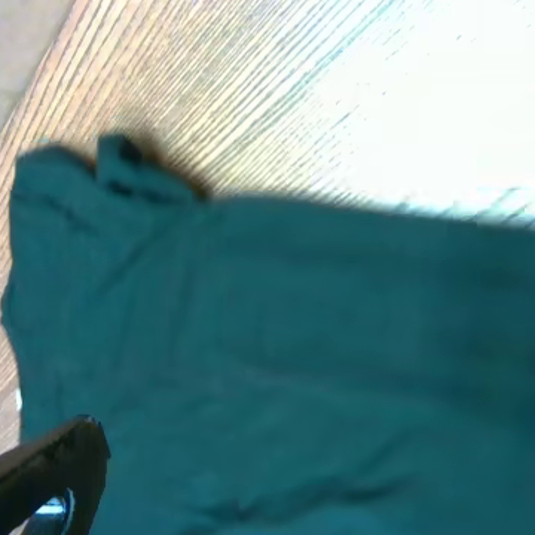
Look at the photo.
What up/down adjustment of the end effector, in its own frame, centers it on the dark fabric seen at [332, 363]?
Move 4.4 in down.
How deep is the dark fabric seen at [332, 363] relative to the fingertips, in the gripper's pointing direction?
Looks like 7.1 in.
